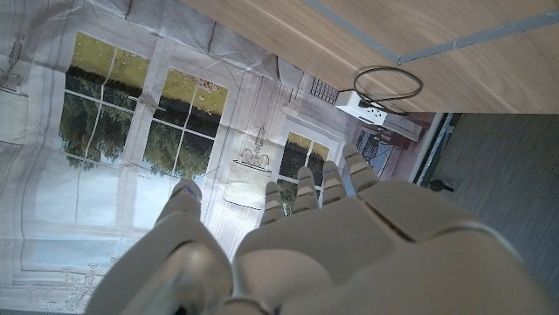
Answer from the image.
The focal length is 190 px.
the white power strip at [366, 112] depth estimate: 0.564 m
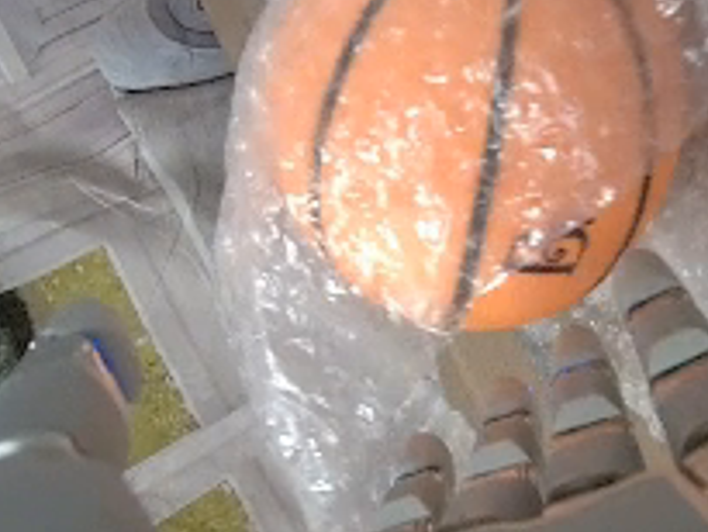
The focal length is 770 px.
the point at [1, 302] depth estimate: 0.563 m
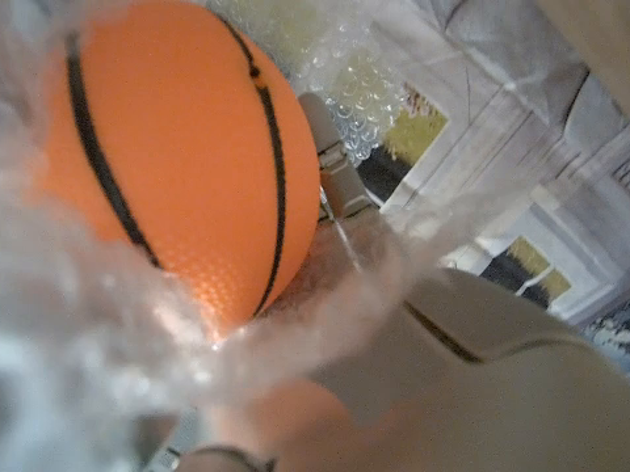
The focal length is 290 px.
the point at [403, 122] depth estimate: 0.409 m
